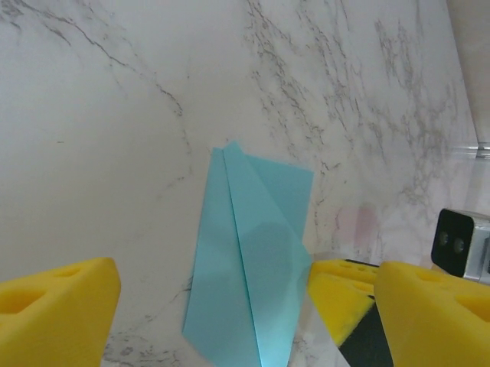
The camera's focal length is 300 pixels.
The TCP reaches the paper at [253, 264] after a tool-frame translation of 0.004 metres right, 0.071 metres down and 0.077 metres forward.
